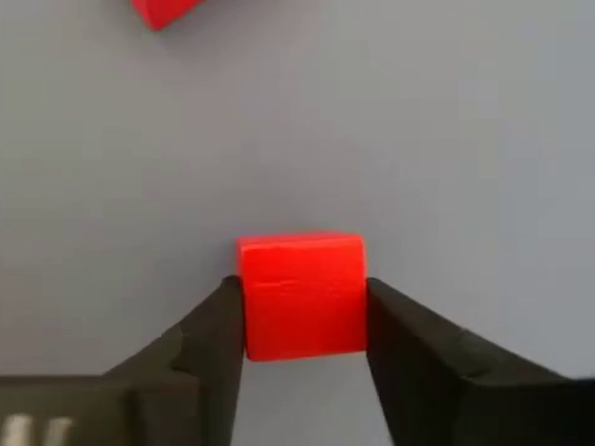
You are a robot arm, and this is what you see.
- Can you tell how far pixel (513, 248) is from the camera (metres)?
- Approx. 0.141 metres.
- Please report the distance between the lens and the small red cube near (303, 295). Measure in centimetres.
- Approx. 9.6 centimetres.
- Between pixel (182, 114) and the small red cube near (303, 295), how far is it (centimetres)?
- Approx. 6.3 centimetres.
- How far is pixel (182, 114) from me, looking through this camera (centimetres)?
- Approx. 11.5 centimetres.
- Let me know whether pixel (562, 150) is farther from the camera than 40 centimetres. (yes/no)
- No.
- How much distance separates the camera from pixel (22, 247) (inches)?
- Approx. 4.1 inches.
